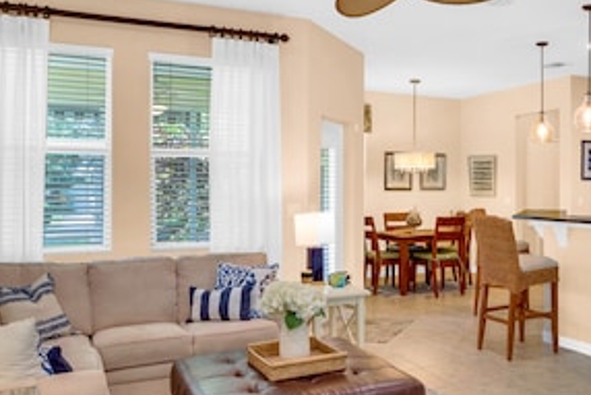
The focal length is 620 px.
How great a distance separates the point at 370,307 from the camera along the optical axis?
6.76 meters

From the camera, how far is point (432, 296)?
285 inches

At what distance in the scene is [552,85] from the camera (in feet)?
24.6

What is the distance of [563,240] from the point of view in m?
4.83

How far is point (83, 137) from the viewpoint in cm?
488

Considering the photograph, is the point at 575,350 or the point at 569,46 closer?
the point at 575,350

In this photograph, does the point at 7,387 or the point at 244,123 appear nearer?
the point at 7,387

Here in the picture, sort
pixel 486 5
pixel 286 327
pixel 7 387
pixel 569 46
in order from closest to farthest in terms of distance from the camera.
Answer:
1. pixel 7 387
2. pixel 286 327
3. pixel 486 5
4. pixel 569 46

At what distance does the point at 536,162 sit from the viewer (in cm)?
845

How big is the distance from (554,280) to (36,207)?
3887 mm

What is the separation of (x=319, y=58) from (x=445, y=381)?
292 centimetres

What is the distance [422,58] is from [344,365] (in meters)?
4.36

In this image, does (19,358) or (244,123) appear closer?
(19,358)

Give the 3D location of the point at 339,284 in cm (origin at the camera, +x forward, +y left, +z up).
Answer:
(469, -36, -66)

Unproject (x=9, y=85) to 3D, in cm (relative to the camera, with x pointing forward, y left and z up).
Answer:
(455, 189, 76)

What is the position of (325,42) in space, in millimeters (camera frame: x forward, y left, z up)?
(5578, -300, 1401)

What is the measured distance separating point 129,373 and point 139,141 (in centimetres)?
180

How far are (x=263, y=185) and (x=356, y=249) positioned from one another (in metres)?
1.42

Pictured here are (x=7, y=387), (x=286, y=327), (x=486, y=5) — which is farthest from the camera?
(x=486, y=5)

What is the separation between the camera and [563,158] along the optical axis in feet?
24.4

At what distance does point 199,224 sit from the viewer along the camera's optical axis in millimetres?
5121

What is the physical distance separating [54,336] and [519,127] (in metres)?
6.63

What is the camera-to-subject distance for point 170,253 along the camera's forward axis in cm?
506
